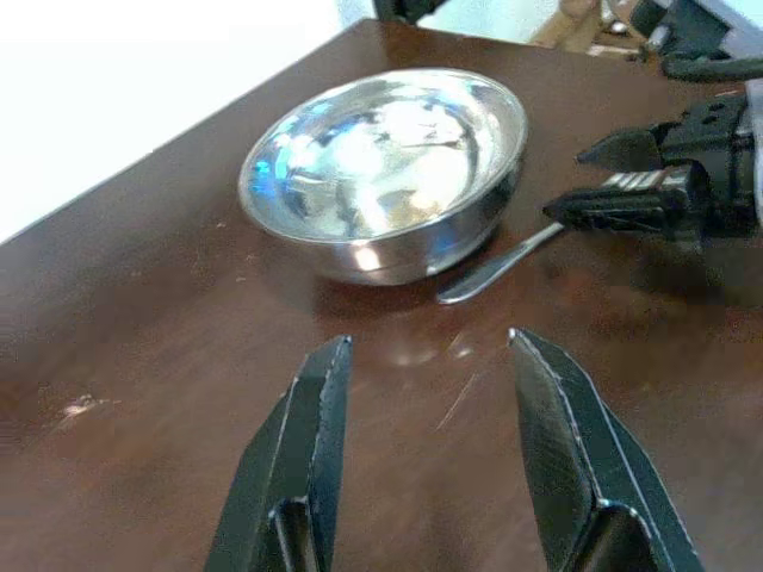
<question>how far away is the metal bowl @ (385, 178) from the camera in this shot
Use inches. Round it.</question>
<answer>12 in</answer>
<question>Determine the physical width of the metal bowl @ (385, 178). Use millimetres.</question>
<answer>163 mm</answer>
